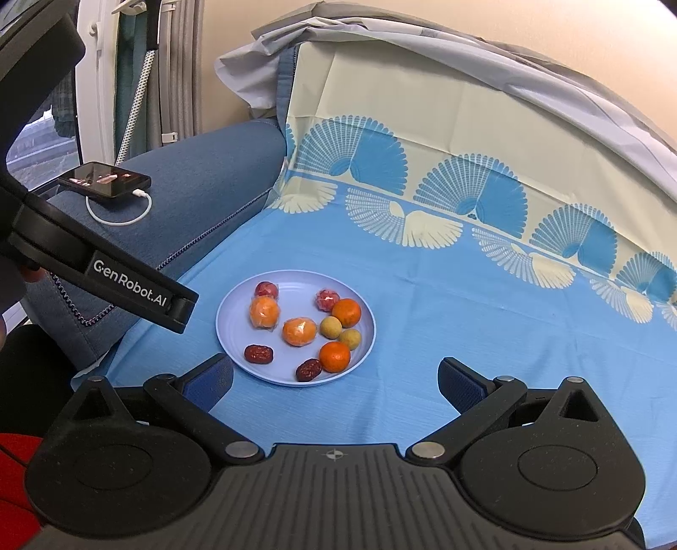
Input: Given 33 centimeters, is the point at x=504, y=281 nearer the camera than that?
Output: no
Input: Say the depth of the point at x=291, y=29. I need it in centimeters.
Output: 57.8
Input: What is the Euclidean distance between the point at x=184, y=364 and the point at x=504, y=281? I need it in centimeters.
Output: 55.1
